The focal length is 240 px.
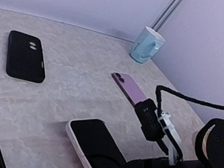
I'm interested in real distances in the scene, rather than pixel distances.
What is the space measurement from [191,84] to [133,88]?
360 millimetres

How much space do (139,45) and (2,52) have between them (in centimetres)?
46.6

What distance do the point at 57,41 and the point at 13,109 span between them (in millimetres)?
293

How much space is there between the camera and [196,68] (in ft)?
2.869

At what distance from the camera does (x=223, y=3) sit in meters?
0.805

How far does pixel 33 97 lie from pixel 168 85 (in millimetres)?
548

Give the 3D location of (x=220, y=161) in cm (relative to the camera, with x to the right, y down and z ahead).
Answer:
(9.5, 6.6, 18.6)

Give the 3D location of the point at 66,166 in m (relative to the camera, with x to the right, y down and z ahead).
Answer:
(-0.066, 0.117, 0.322)

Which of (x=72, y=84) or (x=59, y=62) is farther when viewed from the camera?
(x=59, y=62)

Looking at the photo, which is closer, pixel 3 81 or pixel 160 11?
pixel 3 81

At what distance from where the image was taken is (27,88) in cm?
40.0

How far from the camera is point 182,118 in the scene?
0.679 meters

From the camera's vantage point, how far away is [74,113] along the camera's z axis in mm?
421

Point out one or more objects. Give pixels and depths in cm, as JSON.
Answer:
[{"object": "purple phone", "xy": [129, 88], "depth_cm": 60.9}, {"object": "pink-edged phone", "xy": [90, 147], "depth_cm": 33.6}, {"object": "pale blue mug", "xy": [145, 45], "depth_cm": 76.5}, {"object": "black case", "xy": [27, 56], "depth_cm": 45.7}]

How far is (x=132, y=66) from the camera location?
76.0 centimetres

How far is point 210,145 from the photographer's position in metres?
0.197

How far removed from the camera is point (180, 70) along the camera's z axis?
3.022 feet

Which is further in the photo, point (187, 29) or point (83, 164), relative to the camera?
point (187, 29)
